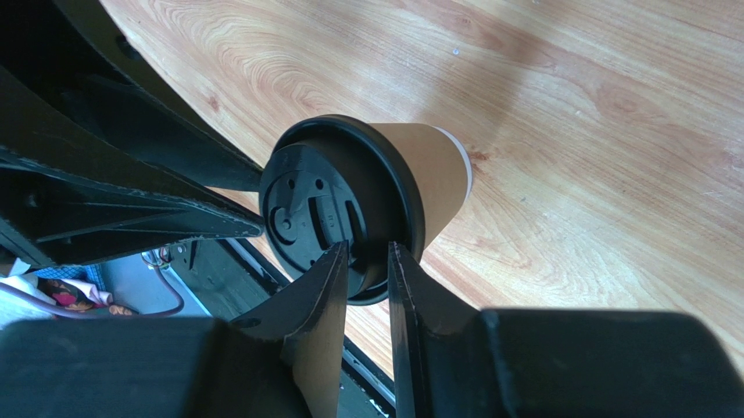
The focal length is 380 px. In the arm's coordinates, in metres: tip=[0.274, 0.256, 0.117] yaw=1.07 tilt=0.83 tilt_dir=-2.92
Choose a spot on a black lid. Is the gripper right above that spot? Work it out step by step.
Black lid: at (339, 195)
Where the gripper would land: (365, 250)
Offset right in the picture ≈ -0.010 m
Offset up in the picture ≈ 0.022 m
Picture right, in the arm's axes = (cos(yaw), sin(yaw)) = (cos(1.07), sin(1.07)) = (0.480, 0.877)
Picture up, in the arm's axes = (-sin(yaw), cos(yaw)) = (-0.877, 0.480)
Move = offset right × picture right + offset up × picture up = -0.010 × (0.480, 0.877) + 0.022 × (-0.877, 0.480) = (-0.024, 0.002) m
Target = tip + move = (0.274, 0.256) + (-0.024, 0.002) = (0.250, 0.258) m
Distance to move = √((-0.024)² + 0.002²) = 0.024 m
Lined up (within 0.02 m)? 0.024 ≥ 0.02, so no
